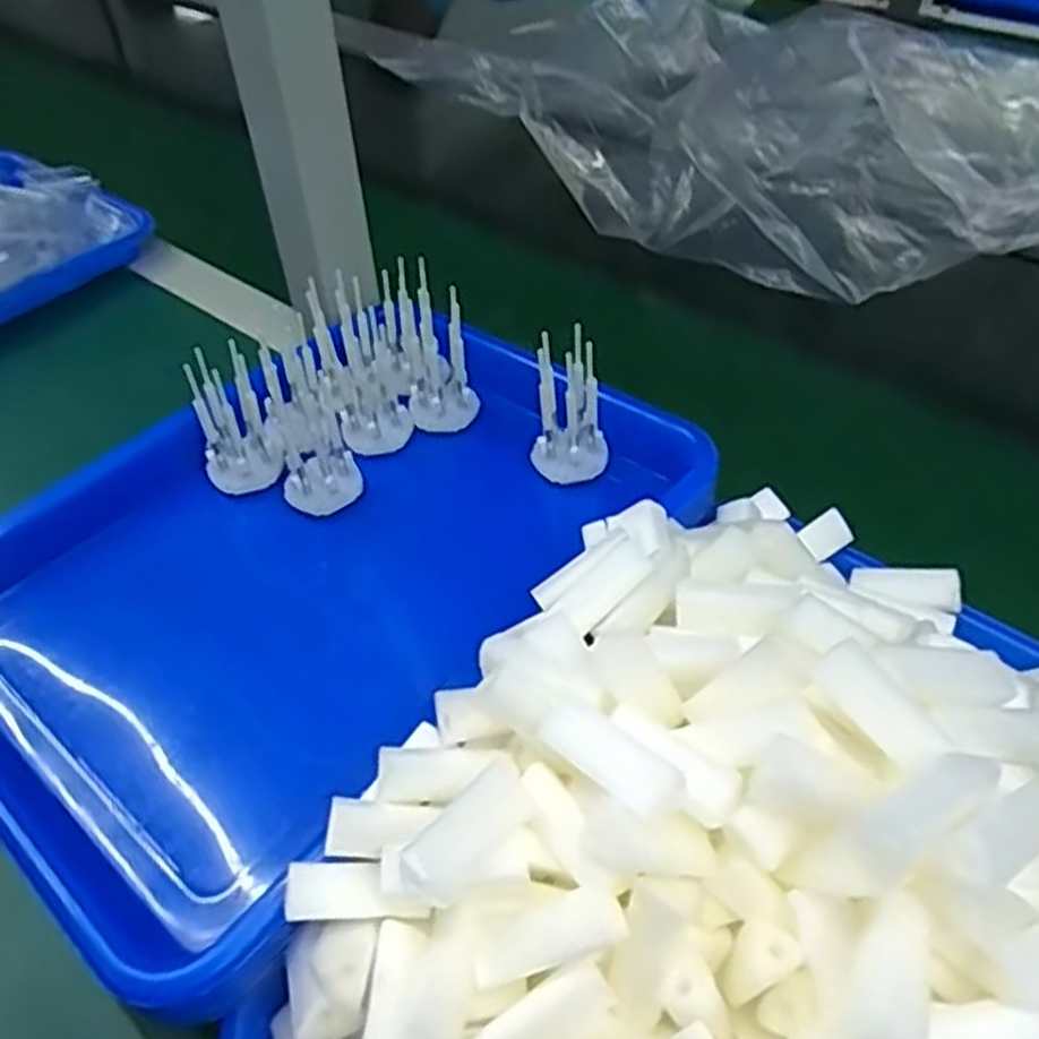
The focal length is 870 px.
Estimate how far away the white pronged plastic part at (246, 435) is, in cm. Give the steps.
Edges: (229, 341), (262, 490)
True size ≈ 7.7 cm
Size in pixels = √((262 - 229)² + (490 - 341)²) = 153 px
Depth = focal length · true size / size in pixels = 870 · 7.7 / 153 = 43.8 cm
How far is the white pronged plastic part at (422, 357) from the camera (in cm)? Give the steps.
Edges: (402, 258), (439, 433)
True size ≈ 9.9 cm
Size in pixels = √((439 - 402)² + (433 - 258)²) = 179 px
Depth = focal length · true size / size in pixels = 870 · 9.9 / 179 = 48.1 cm
